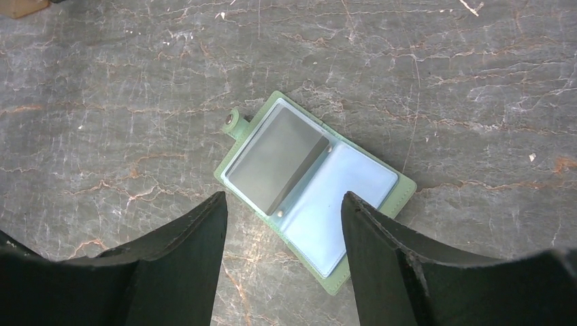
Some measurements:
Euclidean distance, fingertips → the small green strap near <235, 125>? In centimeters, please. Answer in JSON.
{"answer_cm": 14.6}
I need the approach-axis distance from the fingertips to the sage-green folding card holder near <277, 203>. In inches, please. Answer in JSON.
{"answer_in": 2.2}
